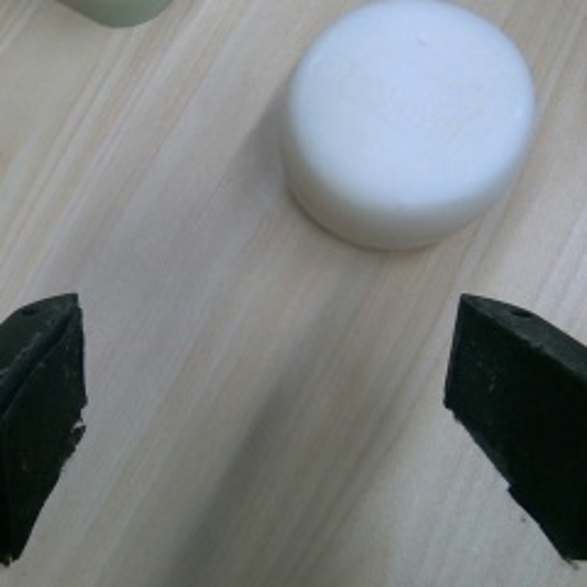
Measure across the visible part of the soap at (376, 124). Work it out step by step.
Real span ≈ 6.2 cm
Opposite edges: (284, 124), (534, 124)
Span in the image = 534 - 284 = 250 px
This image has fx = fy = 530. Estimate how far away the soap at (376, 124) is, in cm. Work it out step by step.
Depth = focal length × real span / span in the image = 530 × 6.2 / 250 = 13.1 cm
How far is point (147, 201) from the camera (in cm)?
17.9
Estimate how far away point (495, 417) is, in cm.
8.7
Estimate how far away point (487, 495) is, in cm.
14.7
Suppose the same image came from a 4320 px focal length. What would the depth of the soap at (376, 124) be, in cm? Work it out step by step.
Depth = focal length × real span / span in the image = 4320 × 6.2 / 250 = 107.1 cm
